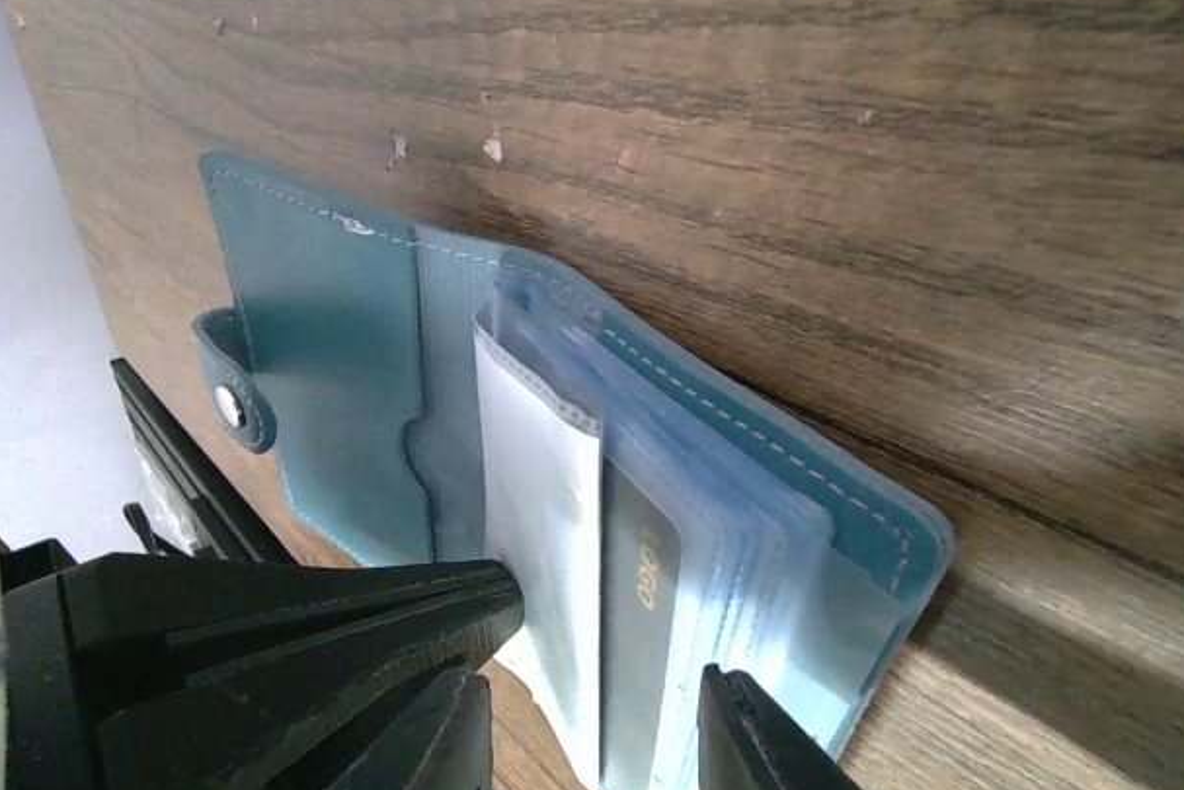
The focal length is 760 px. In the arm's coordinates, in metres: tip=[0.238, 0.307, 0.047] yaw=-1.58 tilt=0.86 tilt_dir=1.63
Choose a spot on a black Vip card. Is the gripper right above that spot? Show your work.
Black Vip card: at (640, 547)
Going straight down, the gripper lands at: (691, 649)
Error right in the image ≈ -0.010 m
Error up in the image ≈ 0.012 m
Image right, in the arm's axes = (cos(yaw), sin(yaw)) = (cos(-1.58), sin(-1.58)) = (-0.009, -1.000)
Image up, in the arm's axes = (-sin(yaw), cos(yaw)) = (1.000, -0.009)
Move = error right × image right + error up × image up = -0.010 × (-0.009, -1.000) + 0.012 × (1.000, -0.009) = (0.012, 0.010) m
Target = tip + move = (0.238, 0.307) + (0.012, 0.010) = (0.250, 0.317) m
Distance to move = √(0.012² + 0.010²) = 0.016 m
Lined up (within 0.02 m)? 0.016 < 0.02, so yes
